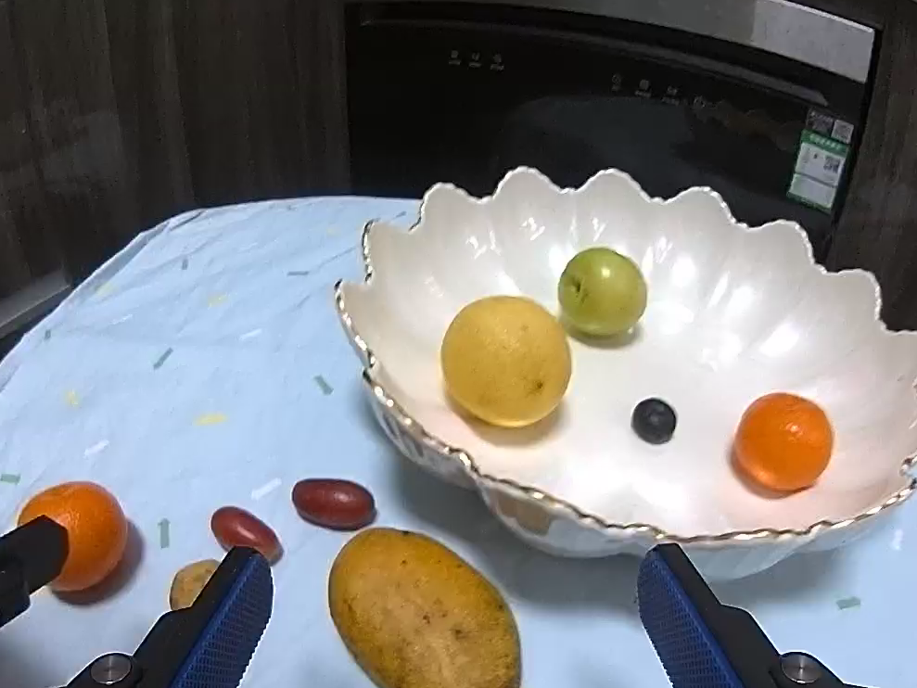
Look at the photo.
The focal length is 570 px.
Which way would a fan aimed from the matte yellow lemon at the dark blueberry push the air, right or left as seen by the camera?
Right
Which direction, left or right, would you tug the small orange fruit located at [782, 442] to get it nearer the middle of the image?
Left
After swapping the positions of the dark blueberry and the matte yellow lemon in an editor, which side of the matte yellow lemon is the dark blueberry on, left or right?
Left
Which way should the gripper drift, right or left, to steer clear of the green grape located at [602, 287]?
Left
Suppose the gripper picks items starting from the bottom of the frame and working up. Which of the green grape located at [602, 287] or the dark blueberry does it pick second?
The green grape
